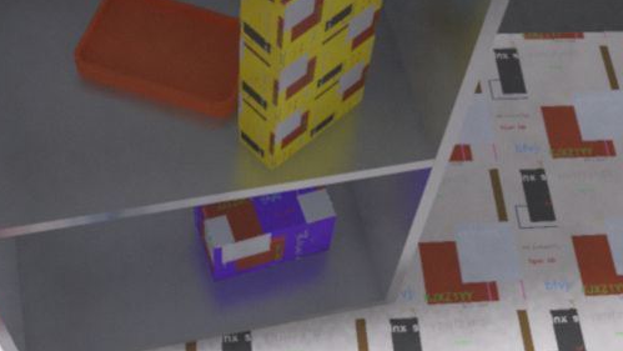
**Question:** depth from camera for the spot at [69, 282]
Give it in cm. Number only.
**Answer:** 93.6

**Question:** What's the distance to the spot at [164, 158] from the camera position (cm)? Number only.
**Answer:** 70.6

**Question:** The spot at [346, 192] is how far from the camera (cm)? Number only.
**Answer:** 100.7

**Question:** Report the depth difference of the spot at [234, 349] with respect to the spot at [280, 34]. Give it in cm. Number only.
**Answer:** 35.1

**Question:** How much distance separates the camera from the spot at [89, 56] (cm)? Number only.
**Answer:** 74.2

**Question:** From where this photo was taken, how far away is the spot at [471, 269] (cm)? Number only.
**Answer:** 98.7

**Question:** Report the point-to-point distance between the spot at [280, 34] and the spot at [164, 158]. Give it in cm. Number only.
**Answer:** 17.2

